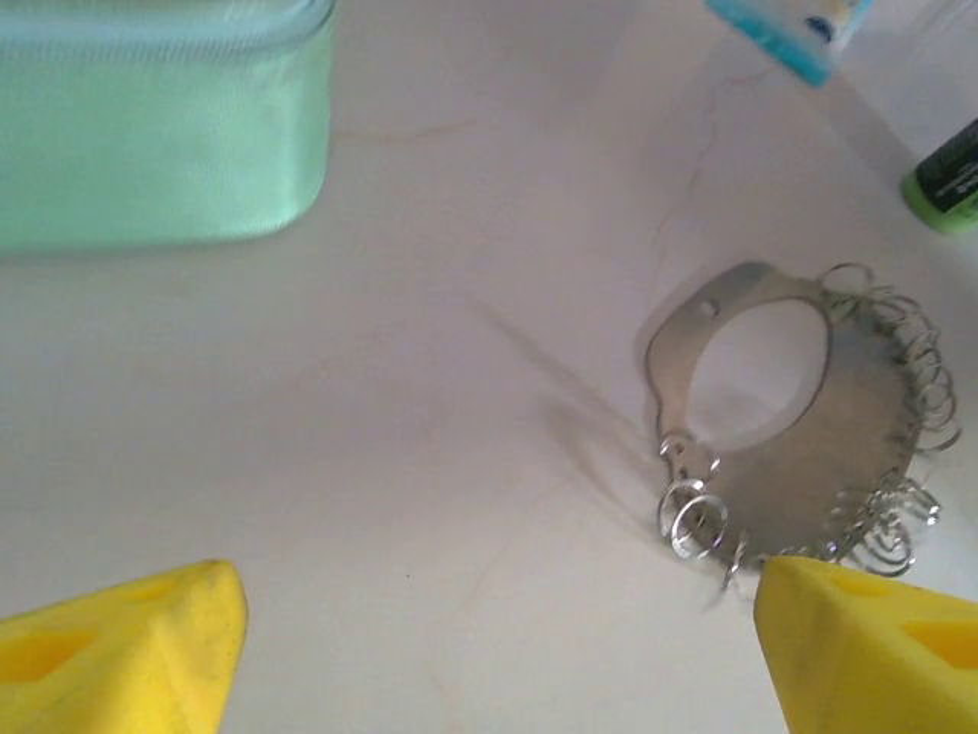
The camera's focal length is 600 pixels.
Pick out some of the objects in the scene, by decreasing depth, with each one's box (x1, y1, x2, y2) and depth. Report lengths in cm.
- black and green bottle: [902, 121, 978, 234], 34.2 cm
- metal disc with rings: [645, 261, 961, 589], 25.0 cm
- mint green zippered case: [0, 0, 335, 252], 15.3 cm

